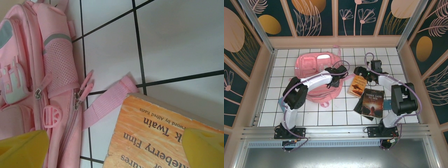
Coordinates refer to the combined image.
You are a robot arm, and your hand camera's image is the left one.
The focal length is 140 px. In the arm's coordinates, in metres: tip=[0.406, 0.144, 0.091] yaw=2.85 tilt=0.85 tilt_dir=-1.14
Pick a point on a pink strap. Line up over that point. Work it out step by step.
Pink strap: at (105, 101)
Where the gripper would land: (147, 126)
Gap right in the picture ≈ -0.073 m
Gap up in the picture ≈ 0.026 m
Picture right, in the arm's axes = (cos(yaw), sin(yaw)) = (cos(2.85), sin(2.85)) = (-0.958, 0.287)
Picture up, in the arm's axes = (-sin(yaw), cos(yaw)) = (-0.287, -0.958)
Move = gap right * picture right + gap up * picture up = -0.073 * (-0.958, 0.287) + 0.026 * (-0.287, -0.958) = (0.062, -0.046) m
New position = tip + move = (0.406, 0.144) + (0.062, -0.046) = (0.468, 0.098) m
Length of the move = sqrt(0.062^2 + (-0.046)^2) = 0.077 m
Already lined up (within 0.02 m)? 0.077 >= 0.02, so no
